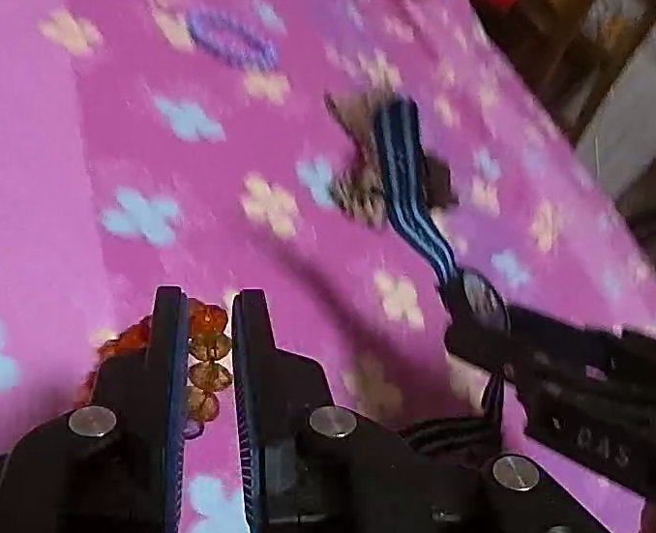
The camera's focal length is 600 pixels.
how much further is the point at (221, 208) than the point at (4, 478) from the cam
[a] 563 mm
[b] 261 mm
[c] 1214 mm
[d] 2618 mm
[b]
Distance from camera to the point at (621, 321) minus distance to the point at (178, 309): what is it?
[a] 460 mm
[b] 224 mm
[a]
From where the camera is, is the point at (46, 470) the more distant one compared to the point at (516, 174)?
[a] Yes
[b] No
[b]
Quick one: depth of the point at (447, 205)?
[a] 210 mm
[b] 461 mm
[b]
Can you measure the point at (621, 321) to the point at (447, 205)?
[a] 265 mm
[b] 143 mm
[a]
